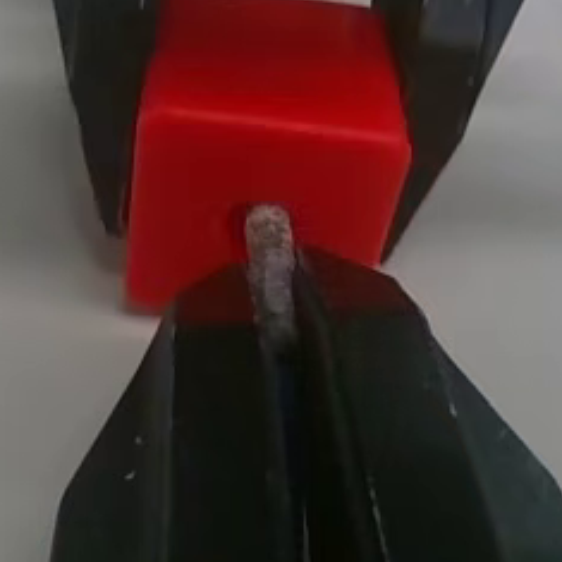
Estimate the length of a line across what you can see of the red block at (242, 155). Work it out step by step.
True size: about 3.1 cm
Edge pixels: (136, 145), (407, 172)
Apparent size = sqrt((407 - 136)^2 + (172 - 145)^2) = 272 px
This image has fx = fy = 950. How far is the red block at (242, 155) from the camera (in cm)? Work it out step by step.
Distance = focal length * true size / apparent size = 950 * 3.1 / 272 = 10.8 cm
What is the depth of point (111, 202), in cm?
12.5
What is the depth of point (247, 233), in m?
0.11
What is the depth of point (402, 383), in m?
0.07
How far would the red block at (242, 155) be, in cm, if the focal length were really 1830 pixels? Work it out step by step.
Distance = focal length * true size / apparent size = 1830 * 3.1 / 272 = 20.9 cm
